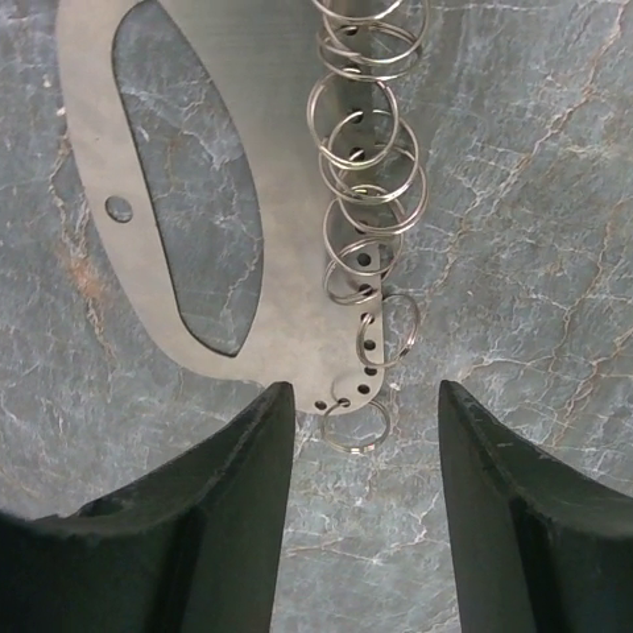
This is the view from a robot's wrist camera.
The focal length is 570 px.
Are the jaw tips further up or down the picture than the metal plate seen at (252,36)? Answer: down
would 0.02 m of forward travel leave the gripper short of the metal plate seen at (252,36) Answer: yes
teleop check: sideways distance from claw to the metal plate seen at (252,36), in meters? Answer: 0.026 left
